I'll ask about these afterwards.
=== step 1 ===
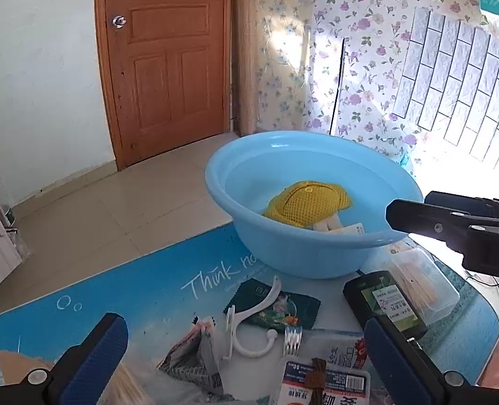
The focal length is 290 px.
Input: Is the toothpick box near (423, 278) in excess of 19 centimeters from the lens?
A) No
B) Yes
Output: B
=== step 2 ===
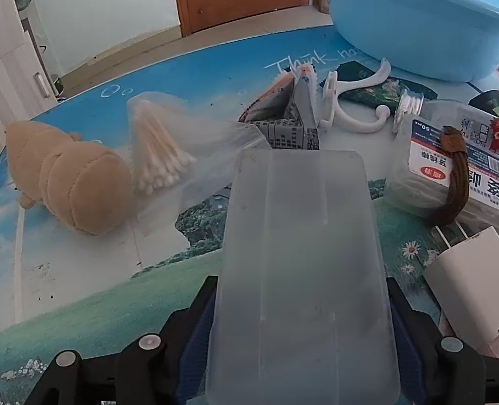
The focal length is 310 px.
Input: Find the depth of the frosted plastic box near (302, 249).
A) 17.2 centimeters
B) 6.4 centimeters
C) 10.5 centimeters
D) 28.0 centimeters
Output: C
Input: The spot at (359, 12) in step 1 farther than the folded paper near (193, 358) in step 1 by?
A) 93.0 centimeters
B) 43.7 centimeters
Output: A
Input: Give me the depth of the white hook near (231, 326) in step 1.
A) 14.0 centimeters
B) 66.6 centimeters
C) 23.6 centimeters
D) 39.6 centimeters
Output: C
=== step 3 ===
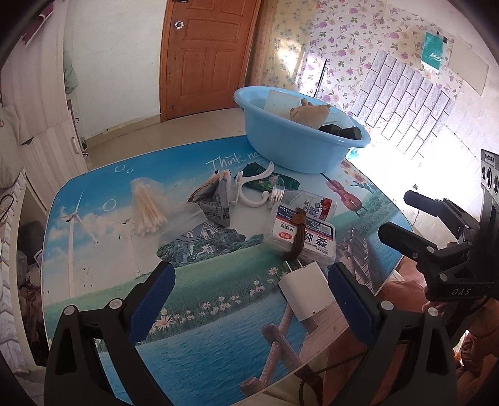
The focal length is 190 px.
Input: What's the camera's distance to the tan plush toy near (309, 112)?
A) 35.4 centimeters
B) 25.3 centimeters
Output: B
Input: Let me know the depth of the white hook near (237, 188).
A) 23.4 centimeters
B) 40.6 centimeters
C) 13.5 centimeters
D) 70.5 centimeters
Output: A
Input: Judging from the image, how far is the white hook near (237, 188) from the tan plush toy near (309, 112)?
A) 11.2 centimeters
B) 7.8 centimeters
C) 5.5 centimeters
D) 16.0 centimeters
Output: D
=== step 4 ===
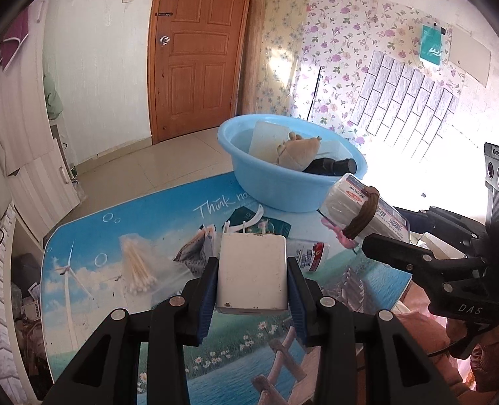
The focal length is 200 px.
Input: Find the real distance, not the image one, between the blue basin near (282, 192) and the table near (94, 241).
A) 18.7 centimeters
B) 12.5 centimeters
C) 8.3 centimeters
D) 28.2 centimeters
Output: D
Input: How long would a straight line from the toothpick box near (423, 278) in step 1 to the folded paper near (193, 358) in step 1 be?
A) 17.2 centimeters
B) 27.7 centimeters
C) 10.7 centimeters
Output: B
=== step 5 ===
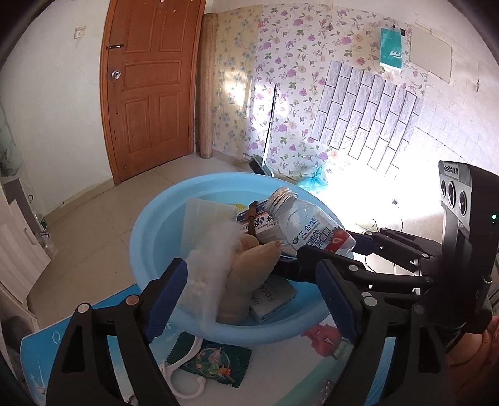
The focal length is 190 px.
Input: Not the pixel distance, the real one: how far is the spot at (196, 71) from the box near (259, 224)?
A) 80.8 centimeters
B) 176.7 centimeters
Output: B
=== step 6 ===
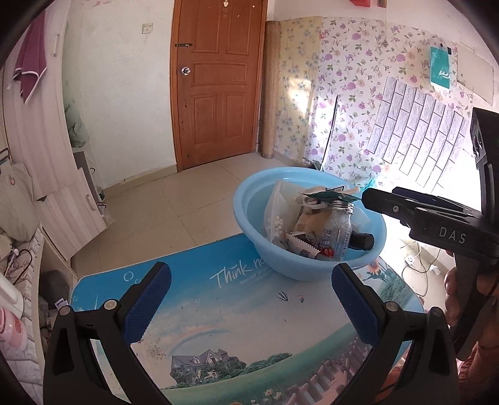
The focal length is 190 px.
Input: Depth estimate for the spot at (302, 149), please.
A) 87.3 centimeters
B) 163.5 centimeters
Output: B
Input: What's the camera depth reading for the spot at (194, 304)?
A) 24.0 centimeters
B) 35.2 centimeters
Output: A
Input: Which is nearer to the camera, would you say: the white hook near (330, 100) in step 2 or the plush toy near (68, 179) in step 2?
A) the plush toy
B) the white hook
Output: A
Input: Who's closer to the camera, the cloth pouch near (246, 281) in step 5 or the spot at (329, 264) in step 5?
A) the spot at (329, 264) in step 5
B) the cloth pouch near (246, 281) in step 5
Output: A
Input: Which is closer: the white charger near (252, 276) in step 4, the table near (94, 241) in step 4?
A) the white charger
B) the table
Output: A
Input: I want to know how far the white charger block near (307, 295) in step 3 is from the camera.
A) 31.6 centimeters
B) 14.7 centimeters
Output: B
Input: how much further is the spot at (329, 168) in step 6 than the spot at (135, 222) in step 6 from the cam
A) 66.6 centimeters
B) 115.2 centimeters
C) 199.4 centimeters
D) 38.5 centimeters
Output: D
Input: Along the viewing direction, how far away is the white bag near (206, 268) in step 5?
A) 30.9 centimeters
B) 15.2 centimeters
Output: B
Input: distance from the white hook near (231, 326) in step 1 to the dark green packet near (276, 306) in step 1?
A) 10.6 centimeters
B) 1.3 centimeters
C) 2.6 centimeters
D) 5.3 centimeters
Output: D
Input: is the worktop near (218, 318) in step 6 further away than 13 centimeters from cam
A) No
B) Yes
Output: B
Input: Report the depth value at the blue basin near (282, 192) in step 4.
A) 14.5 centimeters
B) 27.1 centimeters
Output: B
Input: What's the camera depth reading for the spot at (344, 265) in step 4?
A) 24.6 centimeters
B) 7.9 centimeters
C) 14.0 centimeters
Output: A
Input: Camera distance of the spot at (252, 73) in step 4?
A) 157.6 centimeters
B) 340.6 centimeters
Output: A
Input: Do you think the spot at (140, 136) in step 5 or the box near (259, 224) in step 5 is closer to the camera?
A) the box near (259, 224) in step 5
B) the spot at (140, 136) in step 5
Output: A
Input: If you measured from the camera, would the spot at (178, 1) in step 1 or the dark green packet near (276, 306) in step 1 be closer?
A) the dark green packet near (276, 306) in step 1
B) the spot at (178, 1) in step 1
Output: A
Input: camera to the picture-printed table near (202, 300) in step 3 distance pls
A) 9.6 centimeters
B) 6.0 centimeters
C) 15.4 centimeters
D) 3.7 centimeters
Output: C
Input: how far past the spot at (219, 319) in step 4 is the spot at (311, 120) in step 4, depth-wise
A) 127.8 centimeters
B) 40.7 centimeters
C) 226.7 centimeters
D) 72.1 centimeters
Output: A
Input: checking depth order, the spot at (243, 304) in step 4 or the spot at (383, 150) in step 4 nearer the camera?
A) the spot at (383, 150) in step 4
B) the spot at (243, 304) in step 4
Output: B
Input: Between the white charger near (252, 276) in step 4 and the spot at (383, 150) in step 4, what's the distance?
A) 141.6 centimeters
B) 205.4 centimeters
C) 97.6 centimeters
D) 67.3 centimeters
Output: A
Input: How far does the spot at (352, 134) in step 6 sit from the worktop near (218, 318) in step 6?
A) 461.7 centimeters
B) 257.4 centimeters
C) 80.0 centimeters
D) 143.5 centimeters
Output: D
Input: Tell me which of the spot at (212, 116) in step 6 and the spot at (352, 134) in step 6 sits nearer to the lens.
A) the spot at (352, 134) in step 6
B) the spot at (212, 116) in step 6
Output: A
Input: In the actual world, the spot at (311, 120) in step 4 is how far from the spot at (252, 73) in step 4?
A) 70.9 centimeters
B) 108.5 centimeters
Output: A
